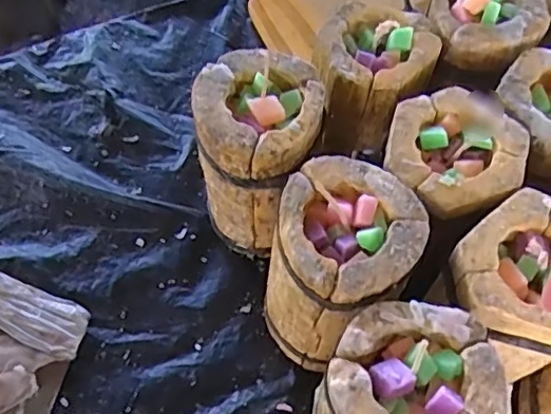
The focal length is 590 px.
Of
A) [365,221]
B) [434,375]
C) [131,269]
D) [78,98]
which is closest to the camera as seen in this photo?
[434,375]

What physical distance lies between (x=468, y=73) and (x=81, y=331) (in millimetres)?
359

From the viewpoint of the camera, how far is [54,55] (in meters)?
0.608

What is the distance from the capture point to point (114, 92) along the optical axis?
1.892ft

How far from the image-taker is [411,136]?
387 mm

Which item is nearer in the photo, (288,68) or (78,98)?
(288,68)

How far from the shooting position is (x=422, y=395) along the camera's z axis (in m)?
0.318

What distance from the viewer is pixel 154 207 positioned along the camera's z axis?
51.6 centimetres

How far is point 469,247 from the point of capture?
1.140ft

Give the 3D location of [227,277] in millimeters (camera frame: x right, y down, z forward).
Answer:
(-40, 59, 494)

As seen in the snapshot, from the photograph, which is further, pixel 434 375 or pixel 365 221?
pixel 365 221

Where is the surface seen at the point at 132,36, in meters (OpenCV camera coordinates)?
(-0.152, -0.181, 0.623)

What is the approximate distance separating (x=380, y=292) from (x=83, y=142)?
1.143ft

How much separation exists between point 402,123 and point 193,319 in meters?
0.228

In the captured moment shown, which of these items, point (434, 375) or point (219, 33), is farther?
point (219, 33)

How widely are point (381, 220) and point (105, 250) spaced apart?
0.255 metres

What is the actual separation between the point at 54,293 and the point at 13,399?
0.085 metres

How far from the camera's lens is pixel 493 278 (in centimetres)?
34.0

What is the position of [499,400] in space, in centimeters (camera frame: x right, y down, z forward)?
(11.6, 10.0, 30.3)

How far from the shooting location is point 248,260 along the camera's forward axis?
1.645ft

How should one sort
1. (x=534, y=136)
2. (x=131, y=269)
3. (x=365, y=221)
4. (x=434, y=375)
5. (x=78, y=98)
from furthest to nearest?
(x=78, y=98)
(x=131, y=269)
(x=534, y=136)
(x=365, y=221)
(x=434, y=375)

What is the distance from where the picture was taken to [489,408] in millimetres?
301
